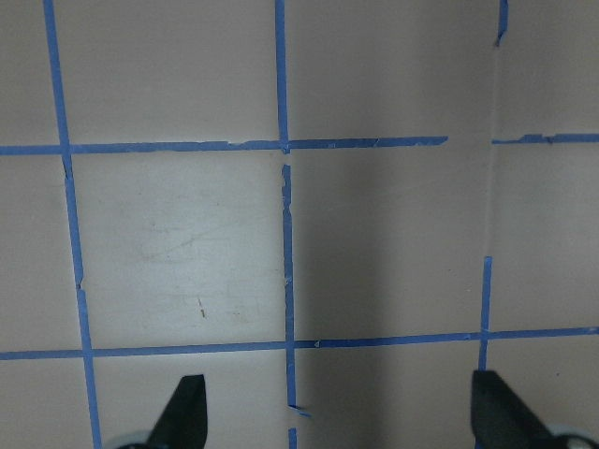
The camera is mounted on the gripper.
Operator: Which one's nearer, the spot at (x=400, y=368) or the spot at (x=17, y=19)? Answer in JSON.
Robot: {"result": "spot at (x=17, y=19)"}
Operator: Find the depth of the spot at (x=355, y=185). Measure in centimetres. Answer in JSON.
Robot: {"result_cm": 50.1}
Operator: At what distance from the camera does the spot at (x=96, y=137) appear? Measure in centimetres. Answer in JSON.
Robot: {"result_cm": 47.7}
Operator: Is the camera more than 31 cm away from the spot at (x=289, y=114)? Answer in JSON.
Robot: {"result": true}
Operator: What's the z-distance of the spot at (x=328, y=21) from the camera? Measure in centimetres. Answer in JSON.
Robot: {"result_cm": 46.8}
